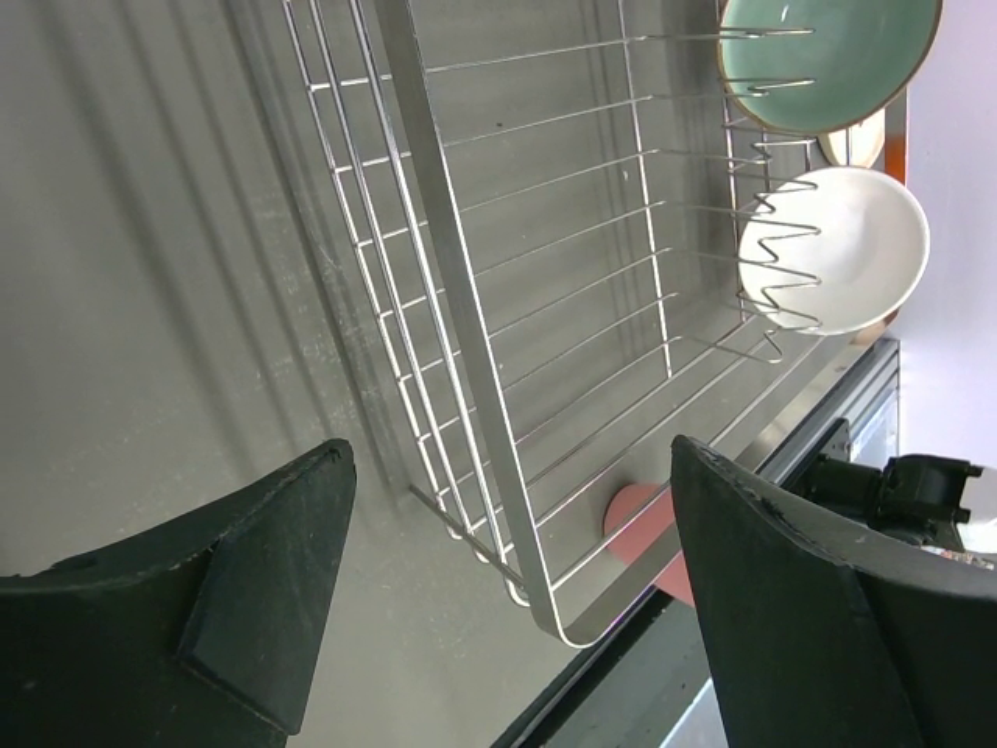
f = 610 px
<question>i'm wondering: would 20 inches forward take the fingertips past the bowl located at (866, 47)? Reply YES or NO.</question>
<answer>YES</answer>
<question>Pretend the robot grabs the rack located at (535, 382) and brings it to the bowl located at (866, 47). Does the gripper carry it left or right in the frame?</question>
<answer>right</answer>
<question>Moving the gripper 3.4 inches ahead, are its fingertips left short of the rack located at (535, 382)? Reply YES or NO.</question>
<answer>YES</answer>
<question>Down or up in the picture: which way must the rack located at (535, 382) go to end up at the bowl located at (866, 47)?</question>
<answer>up</answer>
